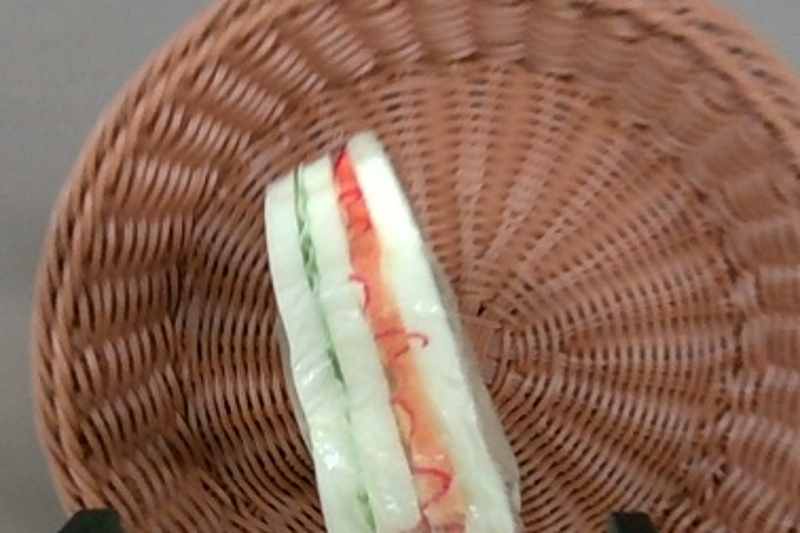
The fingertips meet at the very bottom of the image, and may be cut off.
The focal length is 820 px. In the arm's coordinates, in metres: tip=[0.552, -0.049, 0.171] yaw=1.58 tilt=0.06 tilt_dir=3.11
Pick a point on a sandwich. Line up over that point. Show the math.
Sandwich: pixel (386, 358)
Going straight down, the gripper lands at: (384, 434)
Gap right in the image ≈ 0.000 m
Gap up in the image ≈ 0.017 m
Image right, in the arm's axes = (cos(yaw), sin(yaw)) = (cos(1.58), sin(1.58)) = (-0.009, 1.000)
Image up, in the arm's axes = (-sin(yaw), cos(yaw)) = (-1.000, -0.009)
Move = gap right × image right + gap up × image up = 0.000 × (-0.009, 1.000) + 0.017 × (-1.000, -0.009) = (-0.017, 0.000) m
New position = tip + move = (0.552, -0.049) + (-0.017, 0.000) = (0.535, -0.049) m
Distance to move = √((-0.017)² + 0.000²) = 0.017 m
Lined up before moving (within 0.02 m)? 0.017 < 0.02, so yes
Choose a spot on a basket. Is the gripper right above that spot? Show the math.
Basket: pixel (680, 276)
Going straight down, the gripper lands at: (384, 434)
Gap right in the image ≈ 0.110 m
Gap up in the image ≈ 0.030 m
Image right, in the arm's axes = (cos(yaw), sin(yaw)) = (cos(1.58), sin(1.58)) = (-0.009, 1.000)
Image up, in the arm's axes = (-sin(yaw), cos(yaw)) = (-1.000, -0.009)
Move = gap right × image right + gap up × image up = 0.110 × (-0.009, 1.000) + 0.030 × (-1.000, -0.009) = (-0.031, 0.110) m
New position = tip + move = (0.552, -0.049) + (-0.031, 0.110) = (0.521, 0.061) m
Distance to move = √((-0.031)² + 0.110²) = 0.114 m
Lined up (within 0.02 m)? 0.114 ≥ 0.02, so no
